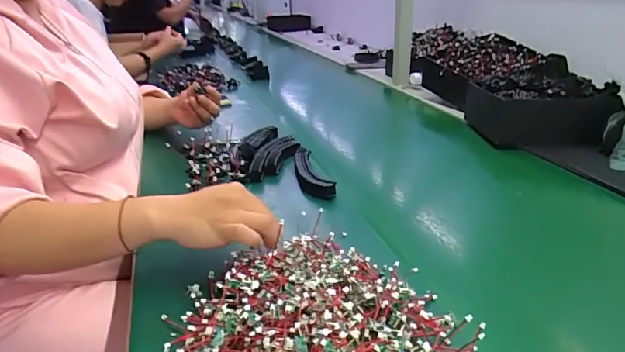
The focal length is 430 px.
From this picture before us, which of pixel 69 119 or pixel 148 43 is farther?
pixel 148 43

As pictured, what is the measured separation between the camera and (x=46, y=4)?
0.771 metres

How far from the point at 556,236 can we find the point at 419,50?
0.830m

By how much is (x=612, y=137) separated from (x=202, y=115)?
75.7 centimetres

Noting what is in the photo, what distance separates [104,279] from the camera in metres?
0.683

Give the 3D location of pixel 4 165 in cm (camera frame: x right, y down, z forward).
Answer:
(-36.6, -1.2, 51.4)

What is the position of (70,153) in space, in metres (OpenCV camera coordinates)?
(-0.354, -0.032, 0.633)

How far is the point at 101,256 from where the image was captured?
19.29 inches

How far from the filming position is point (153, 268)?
494 millimetres

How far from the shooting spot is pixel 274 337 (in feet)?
1.193

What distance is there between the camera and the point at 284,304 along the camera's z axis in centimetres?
38.2

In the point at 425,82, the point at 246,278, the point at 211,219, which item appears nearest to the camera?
the point at 246,278

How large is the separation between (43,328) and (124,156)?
0.280 metres

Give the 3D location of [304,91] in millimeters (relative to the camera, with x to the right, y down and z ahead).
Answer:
(-42, -441, 2250)

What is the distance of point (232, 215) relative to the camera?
1.549 ft

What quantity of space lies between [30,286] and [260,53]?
7.290 ft

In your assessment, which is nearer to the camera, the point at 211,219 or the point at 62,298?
the point at 211,219

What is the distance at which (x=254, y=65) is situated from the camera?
1.549 m

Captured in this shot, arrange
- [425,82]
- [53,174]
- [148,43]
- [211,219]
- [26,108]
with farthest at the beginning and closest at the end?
[148,43] > [425,82] > [53,174] > [26,108] > [211,219]

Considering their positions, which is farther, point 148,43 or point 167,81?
point 148,43

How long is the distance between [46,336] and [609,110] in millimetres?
1040

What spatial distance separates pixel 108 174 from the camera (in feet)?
2.275

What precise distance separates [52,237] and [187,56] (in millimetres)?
1566
